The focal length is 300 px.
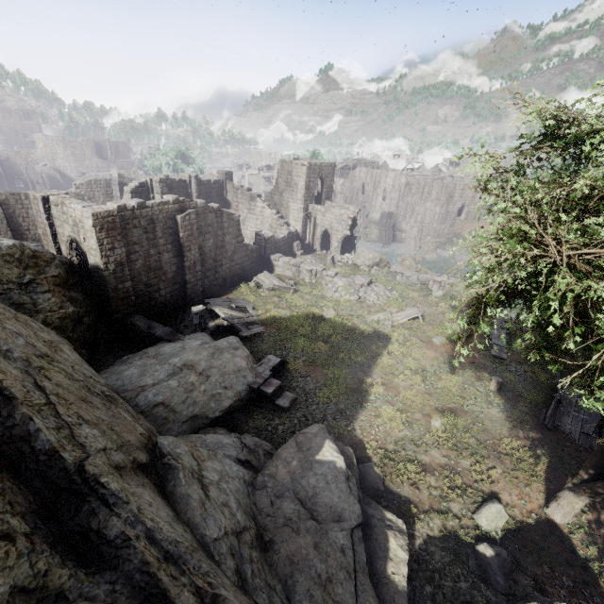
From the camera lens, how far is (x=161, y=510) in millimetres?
5496

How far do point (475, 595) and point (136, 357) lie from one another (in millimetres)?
14930

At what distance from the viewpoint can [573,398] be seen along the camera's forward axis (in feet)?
43.8

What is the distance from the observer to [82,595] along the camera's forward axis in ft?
12.3

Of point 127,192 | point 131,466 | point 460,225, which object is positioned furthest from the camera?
point 460,225

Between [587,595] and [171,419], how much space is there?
43.0ft

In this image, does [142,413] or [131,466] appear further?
[142,413]

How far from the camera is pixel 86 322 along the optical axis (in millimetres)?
15469

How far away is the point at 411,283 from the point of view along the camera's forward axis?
2720 cm

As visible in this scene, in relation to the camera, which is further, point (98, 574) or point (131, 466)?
point (131, 466)

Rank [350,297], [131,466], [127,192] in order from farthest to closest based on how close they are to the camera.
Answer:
[127,192], [350,297], [131,466]

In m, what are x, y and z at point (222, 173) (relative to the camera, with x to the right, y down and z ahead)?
(-8.85, -14.29, 33.50)

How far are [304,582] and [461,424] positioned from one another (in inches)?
354

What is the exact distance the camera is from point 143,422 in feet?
32.2

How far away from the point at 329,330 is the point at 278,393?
6.34 m

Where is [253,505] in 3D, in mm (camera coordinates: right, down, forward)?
(-1259, 5269, 7824)

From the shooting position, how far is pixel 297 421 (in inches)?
493

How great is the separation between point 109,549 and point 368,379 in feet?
39.1

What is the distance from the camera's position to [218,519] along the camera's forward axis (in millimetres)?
6445

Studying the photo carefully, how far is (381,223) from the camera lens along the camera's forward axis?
197ft

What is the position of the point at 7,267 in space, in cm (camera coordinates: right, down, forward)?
(-1164, -136, 1192)

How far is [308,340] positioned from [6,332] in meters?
13.2

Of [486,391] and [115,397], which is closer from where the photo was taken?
[115,397]
